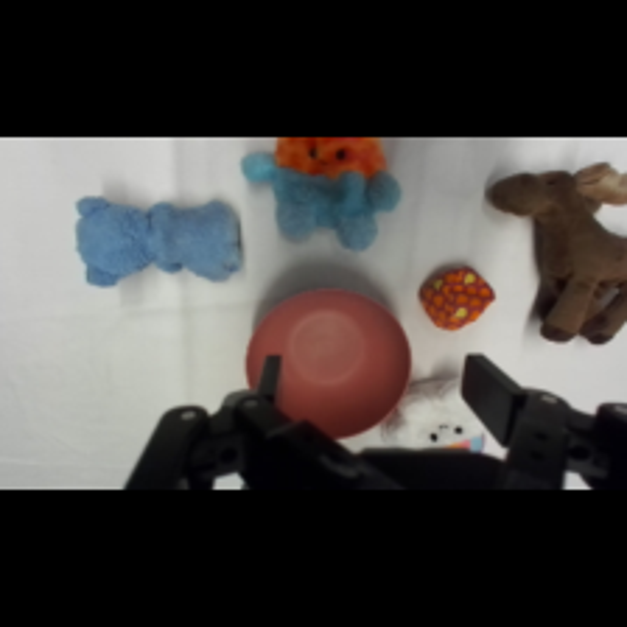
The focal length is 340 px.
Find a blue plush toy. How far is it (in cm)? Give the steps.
Location: (116, 242)
Opposite edges: (79, 243), (239, 243)
Span in the image = 239 - 79 = 160 px
Real span: about 14.8 cm
Depth = focal length * real span / span in the image = 340 * 14.8 / 160 = 31.4 cm
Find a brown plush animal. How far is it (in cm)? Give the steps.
Location: (583, 264)
Opposite edges: (557, 172), (557, 340)
Span in the image = 340 - 172 = 168 px
Real span: about 17.1 cm
Depth = focal length * real span / span in the image = 340 * 17.1 / 168 = 34.6 cm
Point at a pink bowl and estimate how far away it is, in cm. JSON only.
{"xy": [348, 359], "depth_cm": 41.8}
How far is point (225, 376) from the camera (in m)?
0.430
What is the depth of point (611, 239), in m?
0.326
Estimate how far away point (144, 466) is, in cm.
8.0
